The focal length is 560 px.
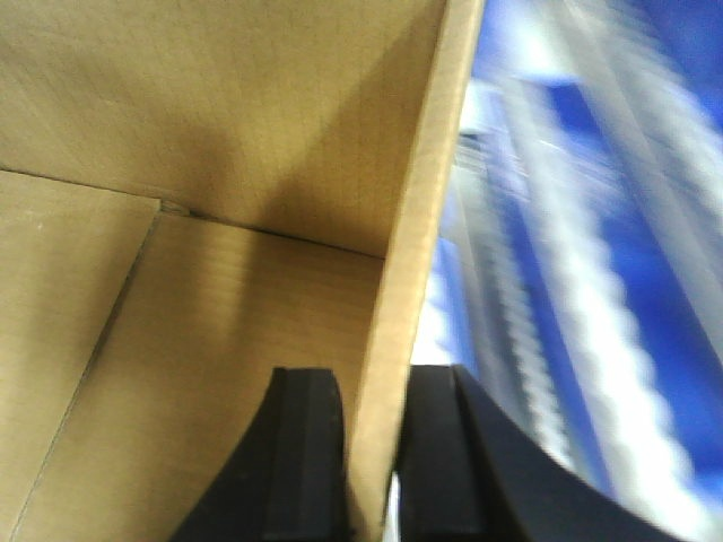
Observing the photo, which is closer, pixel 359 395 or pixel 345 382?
pixel 359 395

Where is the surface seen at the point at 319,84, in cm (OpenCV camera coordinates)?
(-1.4, -5.4, 18.0)

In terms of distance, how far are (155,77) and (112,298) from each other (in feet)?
0.503

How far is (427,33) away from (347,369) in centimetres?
20.5

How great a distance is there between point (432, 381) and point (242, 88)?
0.133 metres

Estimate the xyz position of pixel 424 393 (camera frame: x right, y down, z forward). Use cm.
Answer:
(1.2, 2.6, 10.3)

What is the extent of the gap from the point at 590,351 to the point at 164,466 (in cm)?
27.1

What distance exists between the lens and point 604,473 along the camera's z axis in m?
0.332

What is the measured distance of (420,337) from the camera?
46.0 centimetres

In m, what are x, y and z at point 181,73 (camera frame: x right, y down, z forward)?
(-0.065, -0.064, 0.202)

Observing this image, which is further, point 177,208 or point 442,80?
point 177,208

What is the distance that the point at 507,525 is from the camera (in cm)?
6.9

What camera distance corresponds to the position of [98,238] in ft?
1.091

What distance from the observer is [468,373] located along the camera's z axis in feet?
0.360

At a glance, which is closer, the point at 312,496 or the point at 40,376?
the point at 312,496

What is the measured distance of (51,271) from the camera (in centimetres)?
32.3

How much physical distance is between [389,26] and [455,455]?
13.3 centimetres

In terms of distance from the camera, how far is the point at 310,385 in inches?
4.01

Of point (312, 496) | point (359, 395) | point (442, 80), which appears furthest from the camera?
point (442, 80)

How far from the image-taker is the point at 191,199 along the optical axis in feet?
1.024

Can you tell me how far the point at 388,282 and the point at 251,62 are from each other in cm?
10.6

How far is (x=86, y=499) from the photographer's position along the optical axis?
263mm

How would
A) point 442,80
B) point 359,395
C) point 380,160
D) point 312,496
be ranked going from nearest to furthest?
1. point 312,496
2. point 359,395
3. point 442,80
4. point 380,160
